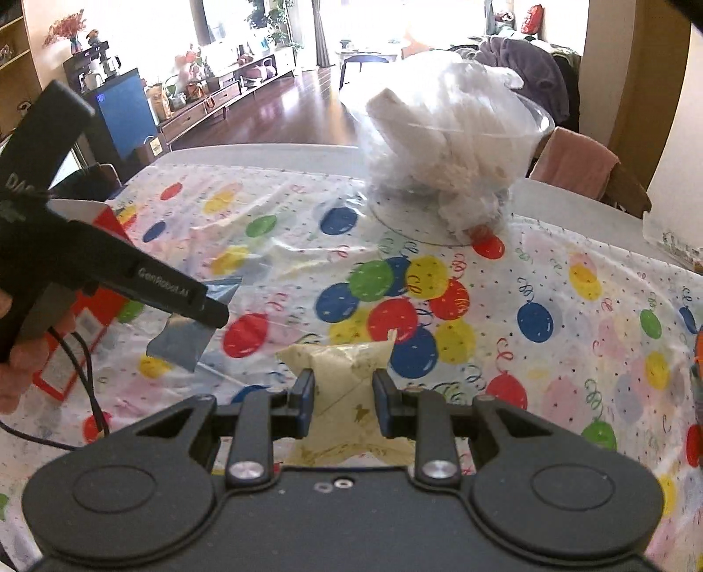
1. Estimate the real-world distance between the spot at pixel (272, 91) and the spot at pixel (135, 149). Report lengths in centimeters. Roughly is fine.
approx. 210 cm
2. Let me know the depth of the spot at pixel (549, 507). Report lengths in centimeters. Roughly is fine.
approx. 4 cm
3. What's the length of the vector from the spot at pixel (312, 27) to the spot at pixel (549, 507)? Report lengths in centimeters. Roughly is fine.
approx. 493 cm
